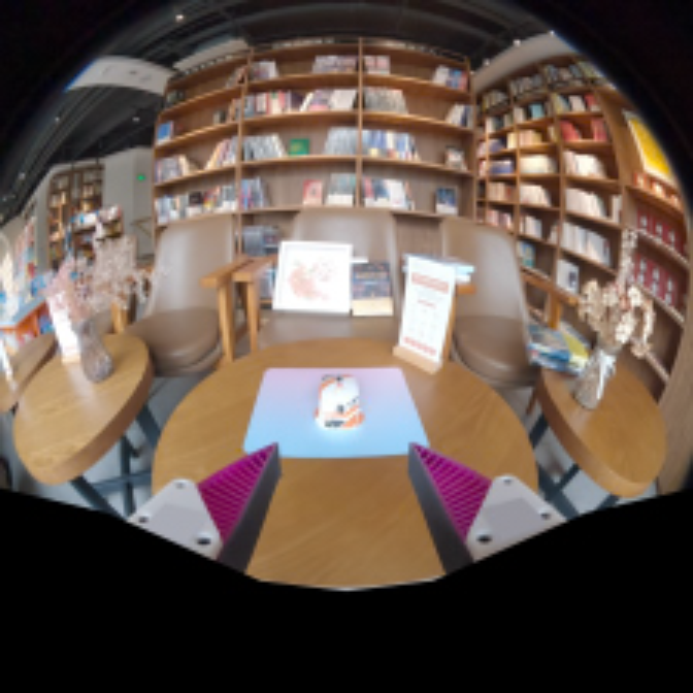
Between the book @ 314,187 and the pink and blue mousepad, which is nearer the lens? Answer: Should be the pink and blue mousepad.
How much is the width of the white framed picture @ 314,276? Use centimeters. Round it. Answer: I'd estimate 28 centimeters.
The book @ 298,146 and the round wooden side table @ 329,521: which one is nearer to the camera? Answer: Pretty sure it's the round wooden side table.
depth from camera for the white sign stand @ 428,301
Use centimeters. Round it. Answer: 50 centimeters or so.
